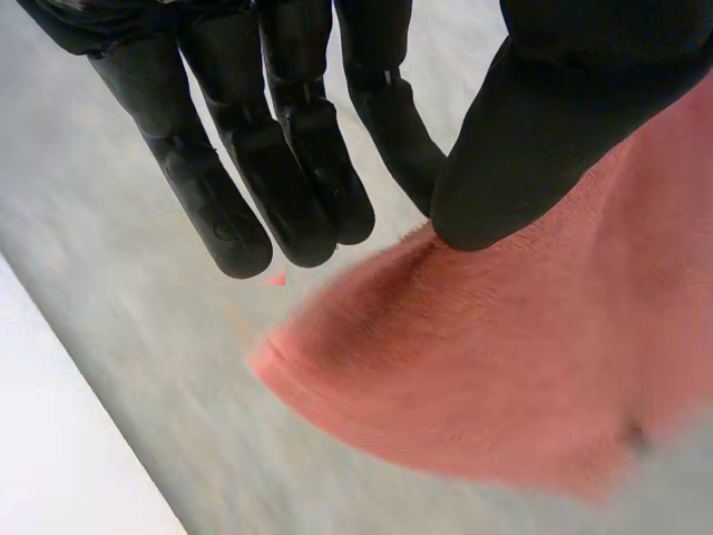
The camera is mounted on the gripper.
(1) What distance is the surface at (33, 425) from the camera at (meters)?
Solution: About 0.530 metres
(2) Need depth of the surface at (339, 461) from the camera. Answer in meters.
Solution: About 0.556 metres
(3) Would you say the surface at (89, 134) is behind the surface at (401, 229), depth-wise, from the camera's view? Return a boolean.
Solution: True
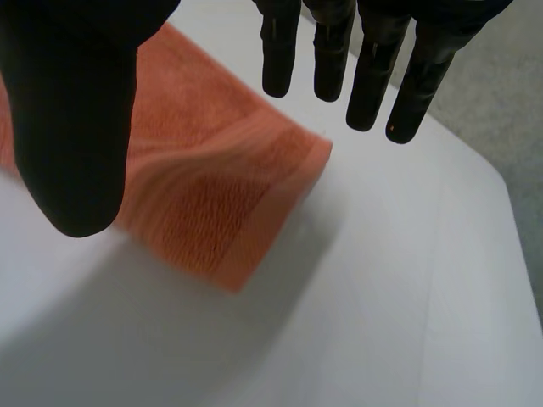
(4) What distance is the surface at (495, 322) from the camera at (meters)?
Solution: About 0.276 metres
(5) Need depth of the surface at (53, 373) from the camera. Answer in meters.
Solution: About 0.116 metres
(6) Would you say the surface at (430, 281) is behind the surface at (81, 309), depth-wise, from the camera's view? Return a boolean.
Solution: True
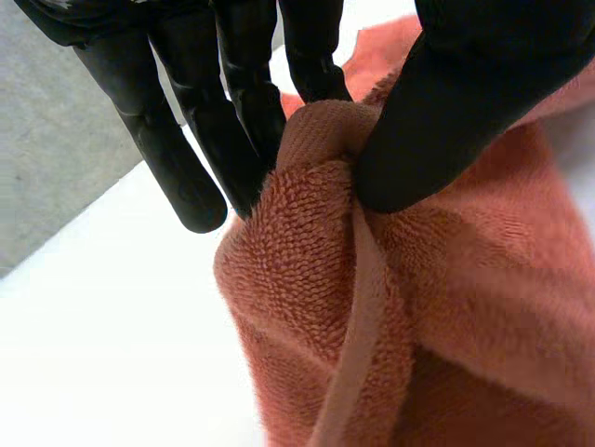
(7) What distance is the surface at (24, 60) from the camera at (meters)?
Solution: About 0.551 metres
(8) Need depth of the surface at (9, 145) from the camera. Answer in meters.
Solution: About 0.564 metres
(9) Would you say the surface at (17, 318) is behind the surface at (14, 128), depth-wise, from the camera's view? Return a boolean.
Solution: False
